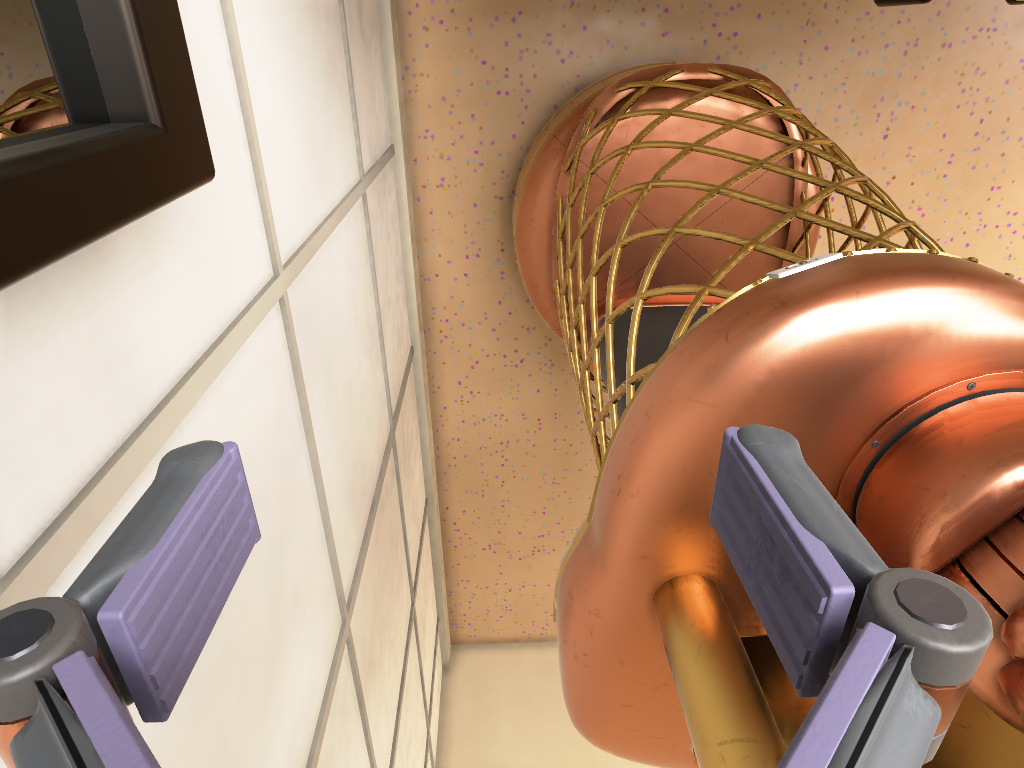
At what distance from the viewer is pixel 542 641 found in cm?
190.8

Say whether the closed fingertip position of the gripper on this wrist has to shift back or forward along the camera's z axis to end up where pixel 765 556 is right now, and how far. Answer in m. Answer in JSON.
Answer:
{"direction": "back", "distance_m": 0.024}

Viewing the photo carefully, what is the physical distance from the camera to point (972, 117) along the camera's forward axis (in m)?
1.250

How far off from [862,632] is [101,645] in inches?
4.25

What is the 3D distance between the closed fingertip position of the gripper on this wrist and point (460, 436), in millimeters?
1433

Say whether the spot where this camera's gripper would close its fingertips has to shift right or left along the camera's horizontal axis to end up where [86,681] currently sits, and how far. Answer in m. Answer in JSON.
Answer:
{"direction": "left", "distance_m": 0.047}

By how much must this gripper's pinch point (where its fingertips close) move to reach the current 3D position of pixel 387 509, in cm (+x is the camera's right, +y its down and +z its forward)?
(-19.1, 17.9, 88.6)

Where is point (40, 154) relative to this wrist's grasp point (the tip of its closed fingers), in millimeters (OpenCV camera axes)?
(-127, -85, 47)

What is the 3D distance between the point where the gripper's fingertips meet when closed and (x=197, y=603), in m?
0.057

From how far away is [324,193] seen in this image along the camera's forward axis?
0.691m

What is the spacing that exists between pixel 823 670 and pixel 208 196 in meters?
0.424

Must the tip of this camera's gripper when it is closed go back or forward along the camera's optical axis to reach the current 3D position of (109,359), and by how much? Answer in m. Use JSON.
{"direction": "forward", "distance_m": 0.165}

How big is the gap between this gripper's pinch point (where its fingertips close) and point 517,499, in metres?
1.545

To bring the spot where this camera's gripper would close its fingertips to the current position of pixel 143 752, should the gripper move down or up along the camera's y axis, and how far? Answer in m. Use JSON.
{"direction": "down", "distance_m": 0.021}

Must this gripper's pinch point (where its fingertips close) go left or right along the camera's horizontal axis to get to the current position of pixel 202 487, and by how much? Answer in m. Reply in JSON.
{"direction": "left", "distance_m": 0.049}

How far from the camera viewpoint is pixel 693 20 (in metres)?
1.156

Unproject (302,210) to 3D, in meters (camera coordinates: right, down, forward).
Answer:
(-0.198, -0.164, 0.610)

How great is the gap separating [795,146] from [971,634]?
0.838 meters

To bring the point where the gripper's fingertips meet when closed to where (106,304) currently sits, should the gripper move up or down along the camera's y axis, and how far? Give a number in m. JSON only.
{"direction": "up", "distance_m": 0.057}

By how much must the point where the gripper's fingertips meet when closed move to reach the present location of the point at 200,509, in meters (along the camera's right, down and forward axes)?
(-0.048, 0.002, -0.023)
